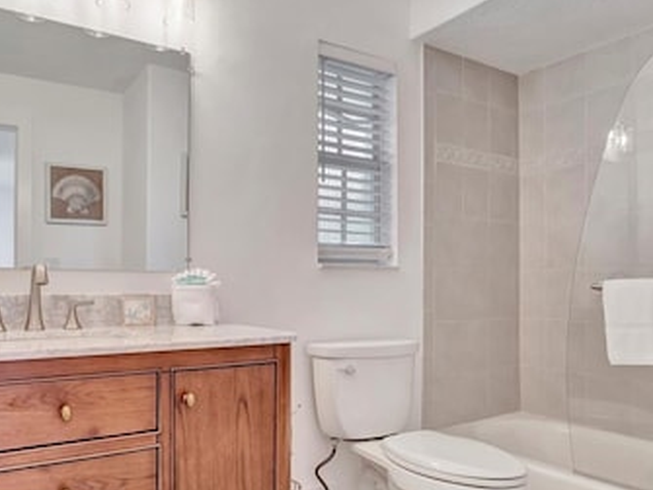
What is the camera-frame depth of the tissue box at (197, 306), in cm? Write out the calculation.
Edge pixels: (171, 306), (217, 306)
True size parallel to the image plane ≈ 15.4 cm
Size in pixels = 217 - 171 = 46 px
Focal length ≈ 540 px
Depth = focal length × true size / size in pixels = 540 × 15.4 / 46 = 180.8 cm
